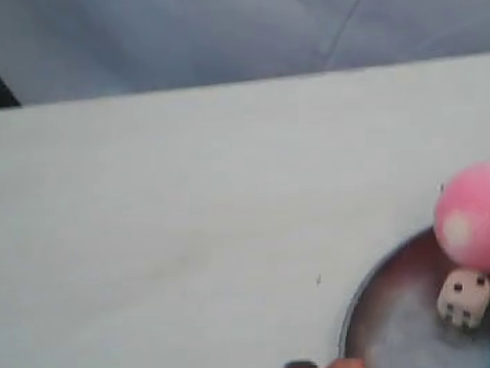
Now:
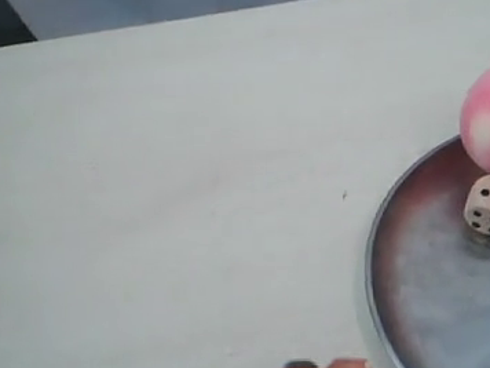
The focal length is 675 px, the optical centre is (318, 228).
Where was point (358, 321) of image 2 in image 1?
out of view
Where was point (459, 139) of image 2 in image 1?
[432, 232]
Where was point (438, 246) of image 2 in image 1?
[412, 337]
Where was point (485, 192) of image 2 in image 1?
[457, 287]
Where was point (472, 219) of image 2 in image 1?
[445, 312]
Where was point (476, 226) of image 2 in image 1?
[450, 319]
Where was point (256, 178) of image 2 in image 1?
[234, 259]
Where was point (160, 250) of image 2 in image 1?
[134, 331]
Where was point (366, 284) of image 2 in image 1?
out of view
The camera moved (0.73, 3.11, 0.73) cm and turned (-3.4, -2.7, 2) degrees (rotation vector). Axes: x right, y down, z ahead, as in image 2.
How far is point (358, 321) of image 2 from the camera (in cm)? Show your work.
Same point in image 1: out of view, so can't triangulate
Depth ≈ 41.1 cm
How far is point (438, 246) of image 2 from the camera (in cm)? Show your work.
Same point in image 1: (412, 337)
Lens distortion: small
Corrected for the turn = (412, 337) rotated by (3.4, 2.7, -2) degrees = (447, 293)
Disparity in y = 293 - 246 = 47 px
Pixels from centre = 293 - 228 = 65 px
Depth = (focal length × move down - pixels from centre × move ahead) / disparity = (675 × 3.11 - 65 × 0.73) / 47 = (2099.25 - 47.45) / 47 = 2051.8 / 47 = 43.7 cm
